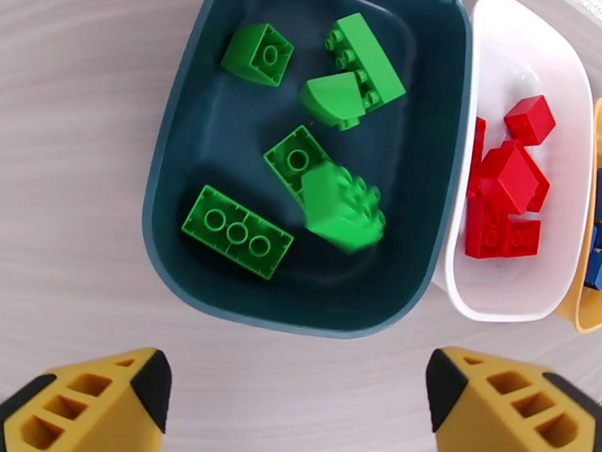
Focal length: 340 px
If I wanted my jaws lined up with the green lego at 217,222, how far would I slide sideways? Left 1.7 inches.
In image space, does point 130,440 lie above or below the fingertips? Below.
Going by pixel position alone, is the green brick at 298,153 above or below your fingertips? Above.
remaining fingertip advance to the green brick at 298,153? ~5.9 inches.
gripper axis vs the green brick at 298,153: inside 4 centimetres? Yep.
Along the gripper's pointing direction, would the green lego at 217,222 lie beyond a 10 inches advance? Nope.
